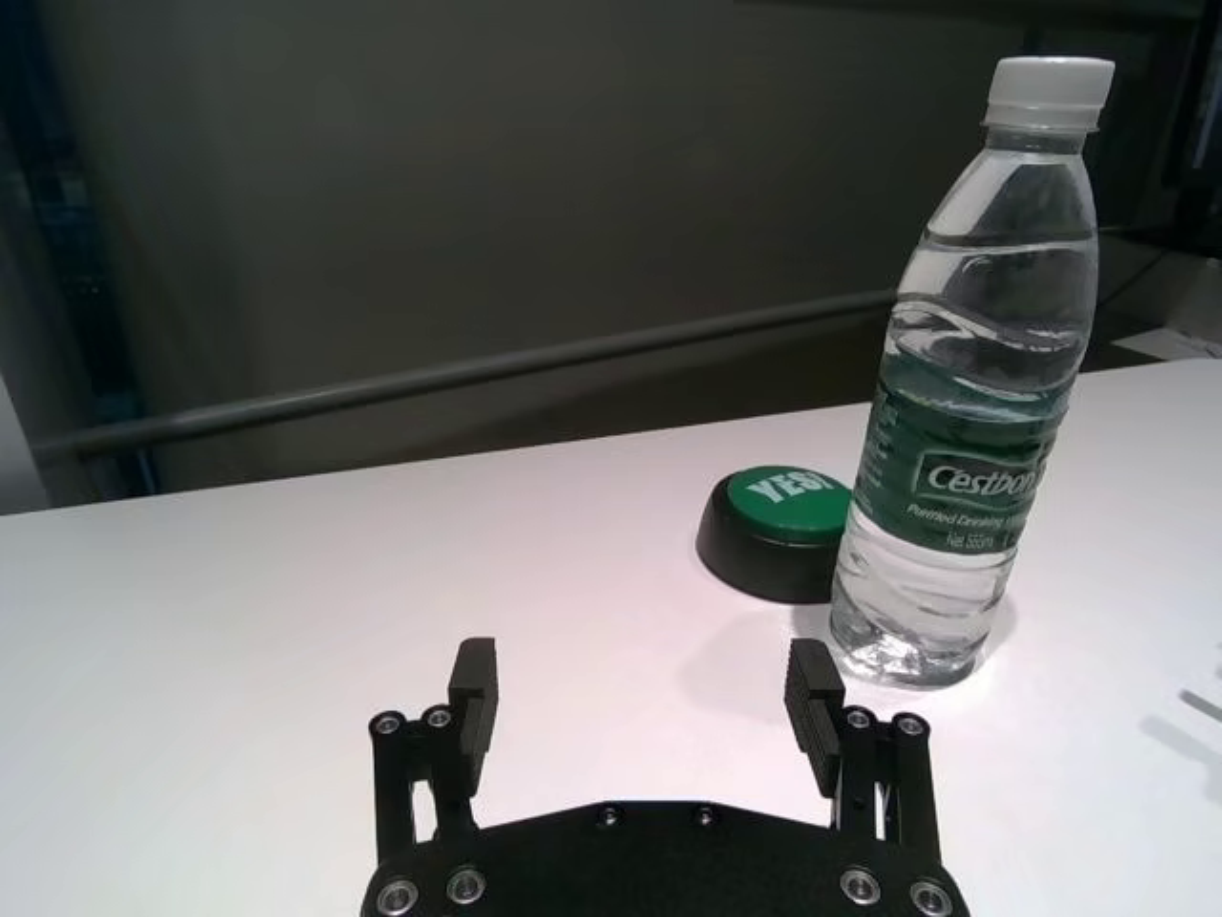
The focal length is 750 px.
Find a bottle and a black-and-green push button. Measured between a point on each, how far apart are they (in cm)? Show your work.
Bottle: pixel (995, 306), depth ~ 22.9 cm
Black-and-green push button: pixel (774, 516), depth ~ 37.7 cm
Offset in the image plane ~ 8.4 cm
Depth offset = 37.7 - 22.9 = 14.8 cm
Distance = sqrt(offset in the image plane**2 + depth offset**2) = sqrt(8.4**2 + 14.8**2) = 17.0 cm
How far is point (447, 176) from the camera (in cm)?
83.4
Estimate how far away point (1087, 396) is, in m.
0.66
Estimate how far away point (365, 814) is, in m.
0.27
